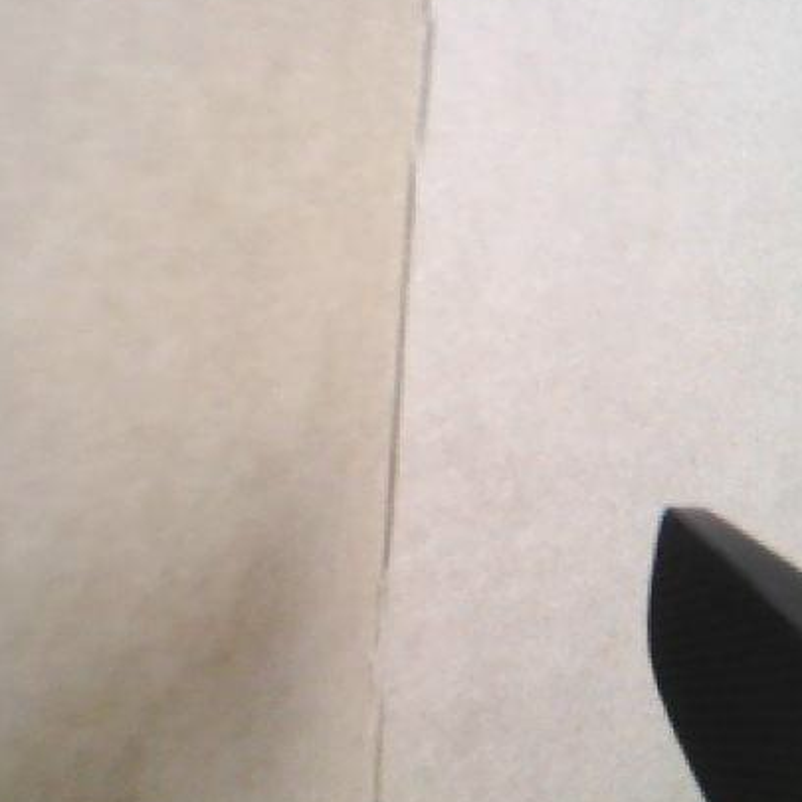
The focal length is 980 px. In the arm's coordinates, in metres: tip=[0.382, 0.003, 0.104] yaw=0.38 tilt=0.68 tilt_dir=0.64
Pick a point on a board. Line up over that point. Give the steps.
Board: at (151, 303)
Going straight down, the gripper lands at: (225, 529)
Gap right in the image ≈ -0.008 m
Gap up in the image ≈ 0.033 m
Image right, in the arm's axes = (cos(yaw), sin(yaw)) = (cos(0.38), sin(0.38)) = (0.929, 0.371)
Image up, in the arm's axes = (-sin(yaw), cos(yaw)) = (-0.371, 0.929)
Move = gap right · image right + gap up · image up = -0.008 · (0.929, 0.371) + 0.033 · (-0.371, 0.929) = (-0.020, 0.028) m
Goal = tip + move = (0.382, 0.003) + (-0.020, 0.028) = (0.362, 0.031) m
Distance to move = √((-0.020)² + 0.028²) = 0.034 m
Already lined up (within 0.02 m)? 0.034 ≥ 0.02, so no
